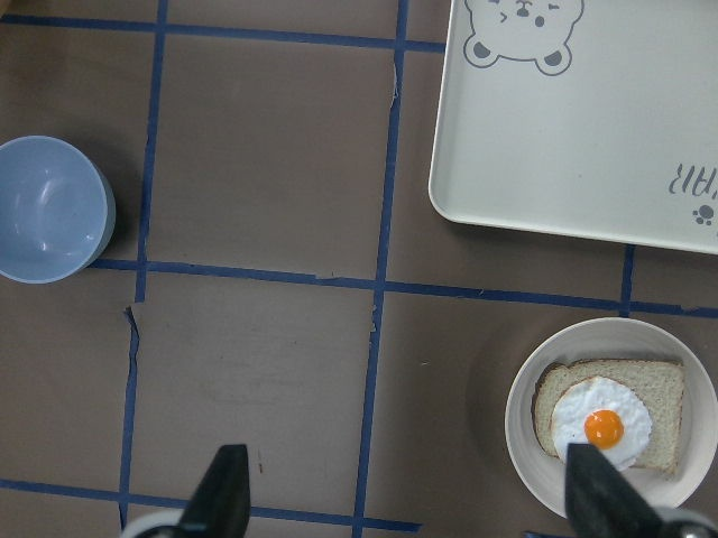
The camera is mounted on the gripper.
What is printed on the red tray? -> The tray is white, with a bear drawing.
Is the gap between the camera and the plate near <519, 415> smaller than 820 mm? -> yes
how far is point <318, 181> from point <238, 380> in real life
Tell me briefly. -> Estimated: 215 mm.
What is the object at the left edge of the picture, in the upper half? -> A light blue bowl.
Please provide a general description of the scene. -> A brown surface is divided into a grid by strips of dark blue tape. A light blue bowl, a white tray with a cartoon animal design, and a white dish holding bread topped with a fried egg rest on it. Two dark gripper fingers are visible along the lower edge.
Estimate how far the plate near <519, 415> lies from point <33, 325> in the physical scene. Tell me briefly. -> That's roughly 494 mm.
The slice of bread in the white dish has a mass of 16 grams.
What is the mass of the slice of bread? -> 16 grams.
